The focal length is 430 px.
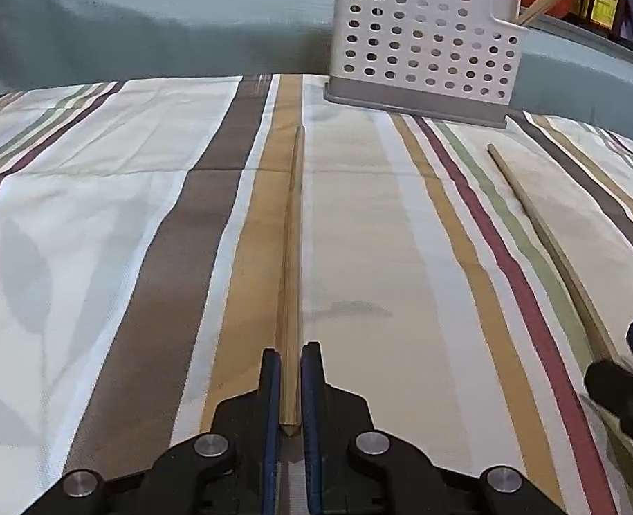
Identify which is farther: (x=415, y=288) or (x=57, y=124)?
(x=57, y=124)

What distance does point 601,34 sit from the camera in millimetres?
583

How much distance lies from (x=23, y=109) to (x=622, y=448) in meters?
0.51

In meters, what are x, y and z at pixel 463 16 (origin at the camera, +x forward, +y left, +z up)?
(0.317, -0.134, 0.212)

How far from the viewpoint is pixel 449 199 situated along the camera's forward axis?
0.24m

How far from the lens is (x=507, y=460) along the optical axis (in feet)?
0.38

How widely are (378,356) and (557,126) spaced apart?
0.43m

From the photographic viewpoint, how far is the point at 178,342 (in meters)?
0.14

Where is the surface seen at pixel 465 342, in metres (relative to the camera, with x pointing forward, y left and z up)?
(0.155, -0.058, -0.033)

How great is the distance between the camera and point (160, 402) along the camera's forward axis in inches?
4.79

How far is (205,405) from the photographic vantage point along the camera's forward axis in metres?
0.12

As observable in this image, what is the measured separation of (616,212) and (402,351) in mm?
245

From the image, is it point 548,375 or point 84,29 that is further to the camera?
point 84,29

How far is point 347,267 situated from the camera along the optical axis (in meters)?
0.18

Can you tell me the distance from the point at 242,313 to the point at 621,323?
0.597 ft

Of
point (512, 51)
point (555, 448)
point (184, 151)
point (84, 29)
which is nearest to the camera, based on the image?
point (555, 448)

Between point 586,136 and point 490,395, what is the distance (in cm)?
42.8

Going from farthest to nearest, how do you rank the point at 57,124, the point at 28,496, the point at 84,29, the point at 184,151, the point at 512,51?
the point at 84,29
the point at 512,51
the point at 57,124
the point at 184,151
the point at 28,496

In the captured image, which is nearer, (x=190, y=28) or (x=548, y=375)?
(x=548, y=375)

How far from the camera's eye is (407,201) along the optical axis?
0.777 feet

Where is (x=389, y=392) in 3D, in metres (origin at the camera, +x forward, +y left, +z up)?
(0.135, -0.025, -0.045)

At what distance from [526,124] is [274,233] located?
0.36m

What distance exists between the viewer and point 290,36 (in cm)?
46.5
